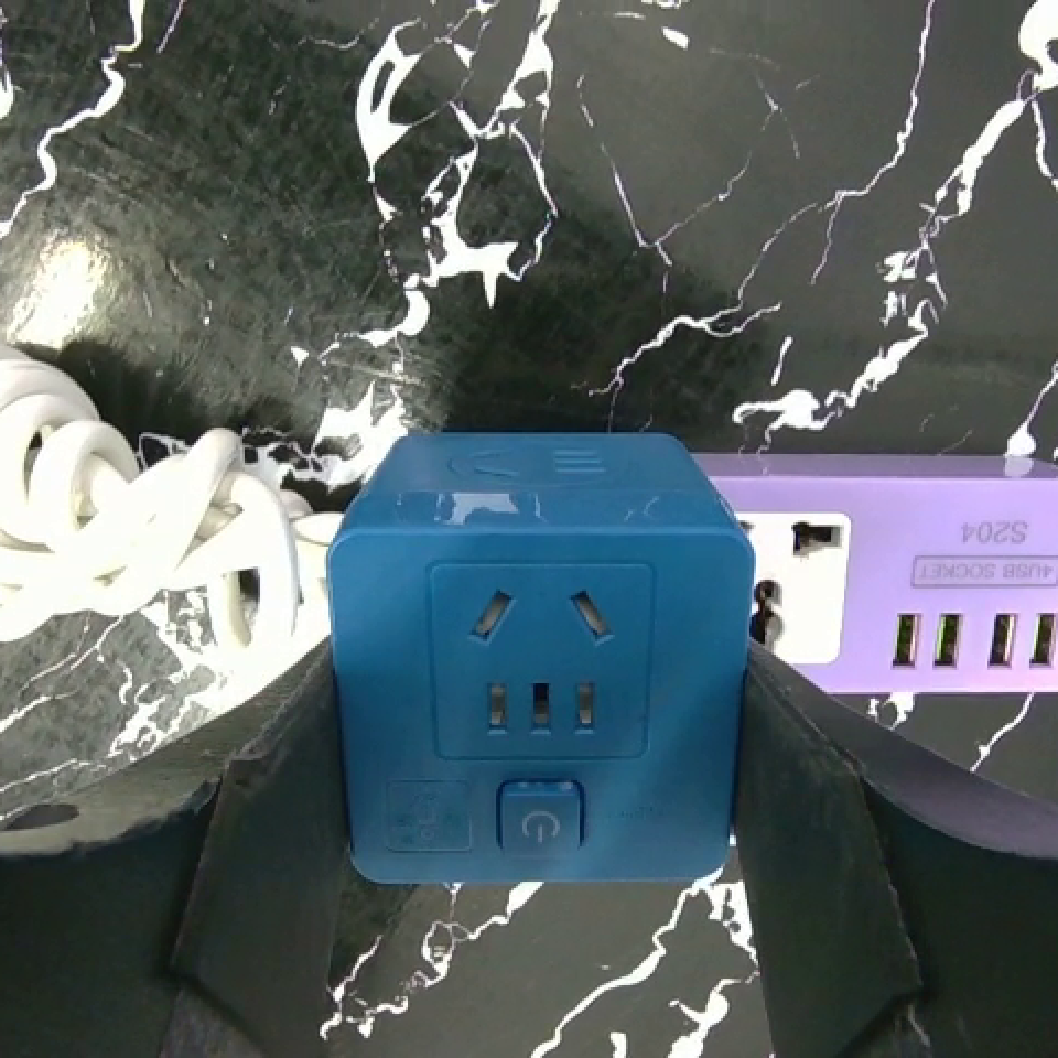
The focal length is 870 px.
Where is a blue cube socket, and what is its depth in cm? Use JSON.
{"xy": [541, 589], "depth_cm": 11.6}
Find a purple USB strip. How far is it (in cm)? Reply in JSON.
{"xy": [909, 571], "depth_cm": 18.3}
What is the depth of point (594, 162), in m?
0.192
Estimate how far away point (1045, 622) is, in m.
0.189
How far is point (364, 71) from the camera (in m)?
0.186
